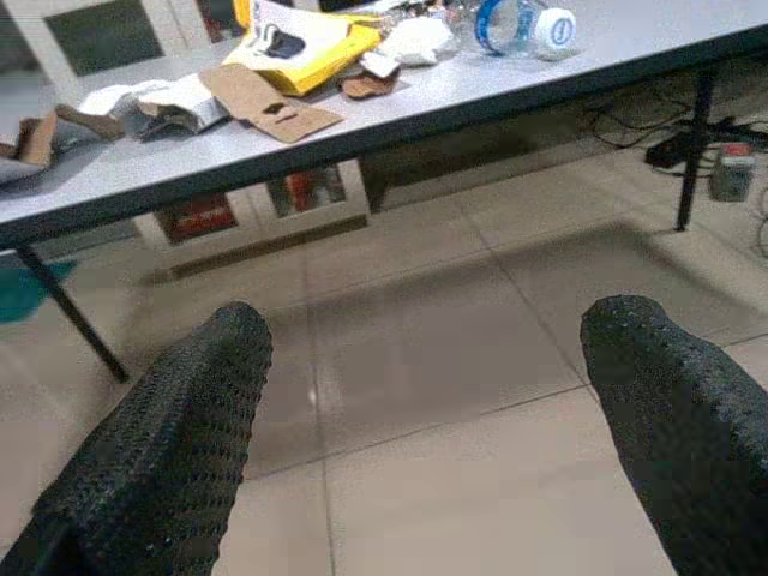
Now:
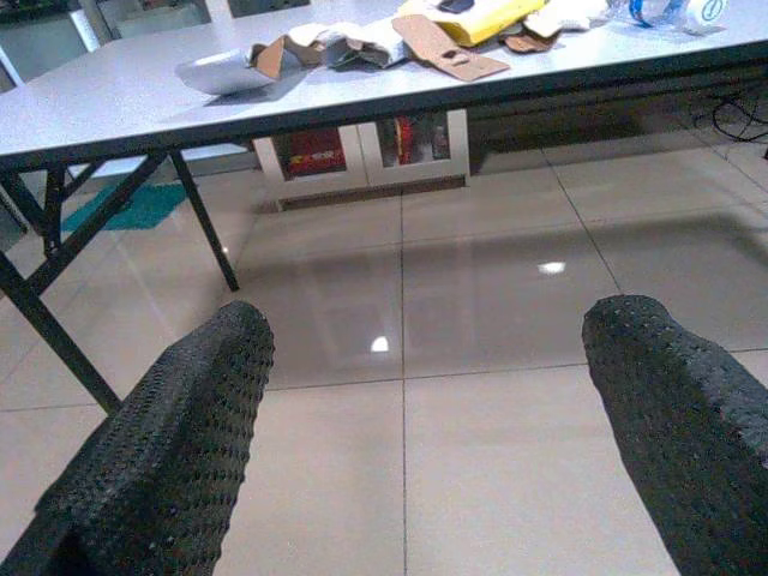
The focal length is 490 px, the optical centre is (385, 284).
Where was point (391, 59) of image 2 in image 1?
[203, 121]
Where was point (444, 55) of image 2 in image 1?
[266, 111]
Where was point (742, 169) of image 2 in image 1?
[628, 175]
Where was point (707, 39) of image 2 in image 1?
[564, 64]
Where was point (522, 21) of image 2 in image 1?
[358, 60]
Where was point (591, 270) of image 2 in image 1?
[505, 299]
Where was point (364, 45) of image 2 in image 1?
[164, 108]
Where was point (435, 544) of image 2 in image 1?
out of view
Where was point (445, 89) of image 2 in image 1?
[266, 155]
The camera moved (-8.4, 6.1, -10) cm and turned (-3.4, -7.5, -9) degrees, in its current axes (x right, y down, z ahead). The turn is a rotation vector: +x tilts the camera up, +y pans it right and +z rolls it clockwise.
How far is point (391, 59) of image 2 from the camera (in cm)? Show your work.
In image 1: (203, 121)
Lens distortion: small
Corrected for the turn = (203, 121) rotated by (3.4, 7.5, 9) degrees = (299, 73)
Shift in x = 299 - 391 = -92 px
Pixels from centre = 299 - 385 = -86 px
Depth = (focal length × move right - pixels from centre × move ahead) / shift = (490 × (-8.4) - (-86) × (-10)) / (-92) = (-4116 - 860) / (-92) = -4976 / (-92) = 54.1 cm
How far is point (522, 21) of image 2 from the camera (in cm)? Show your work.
In image 1: (358, 60)
Lens distortion: small
Corrected for the turn = (358, 60) rotated by (3.4, 7.5, 9) degrees = (461, 26)
Shift in x = 461 - 522 = -61 px
Pixels from centre = 461 - 385 = 76 px
Depth = (focal length × move right - pixels from centre × move ahead) / shift = (490 × (-8.4) - 76 × (-10)) / (-61) = (-4116 - (-760)) / (-61) = -3356 / (-61) = 55.0 cm
